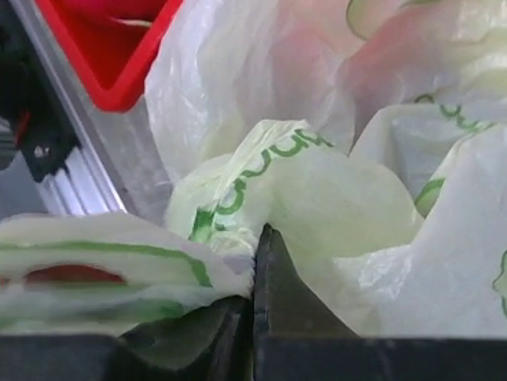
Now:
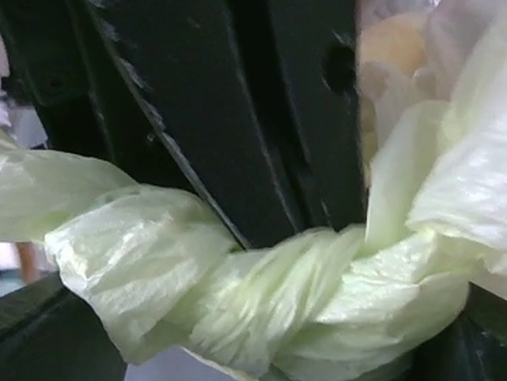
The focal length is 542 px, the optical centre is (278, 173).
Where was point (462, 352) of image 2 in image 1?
on the gripper
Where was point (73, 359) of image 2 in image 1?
on the gripper
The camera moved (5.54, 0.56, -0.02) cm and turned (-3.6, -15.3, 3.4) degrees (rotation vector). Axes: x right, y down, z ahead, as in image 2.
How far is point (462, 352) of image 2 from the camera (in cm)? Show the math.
In image 1: it moves with the camera, so can't triangulate
Depth ≈ 8.0 cm
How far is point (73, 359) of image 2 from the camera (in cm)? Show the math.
In image 1: it moves with the camera, so can't triangulate
Depth ≈ 9.8 cm
